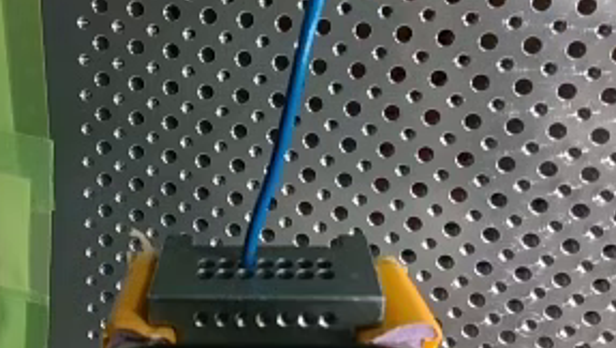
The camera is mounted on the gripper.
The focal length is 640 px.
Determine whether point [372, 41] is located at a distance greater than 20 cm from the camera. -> yes
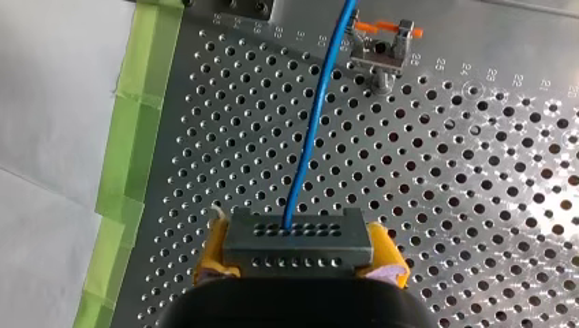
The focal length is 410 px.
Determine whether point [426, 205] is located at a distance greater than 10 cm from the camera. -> yes
